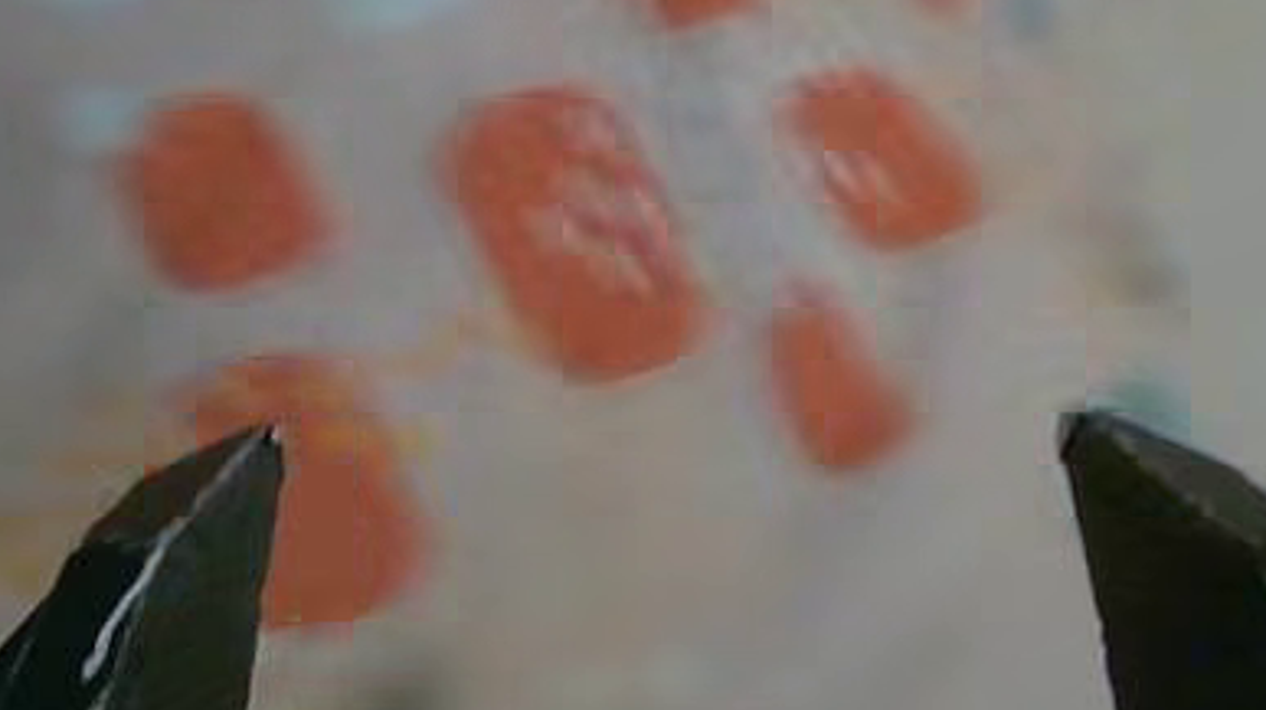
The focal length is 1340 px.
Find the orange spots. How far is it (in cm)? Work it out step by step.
Location: (564, 220)
Opposite edges: (508, 95), (645, 370)
Size in pixels = sqrt((645 - 508)**2 + (370 - 95)**2) = 307 px
Real size ~ 4.5 cm
Depth = focal length * real size / size in pixels = 1340 * 4.5 / 307 = 19.6 cm
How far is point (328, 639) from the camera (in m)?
0.16
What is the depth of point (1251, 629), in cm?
8.1
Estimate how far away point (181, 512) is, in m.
0.09
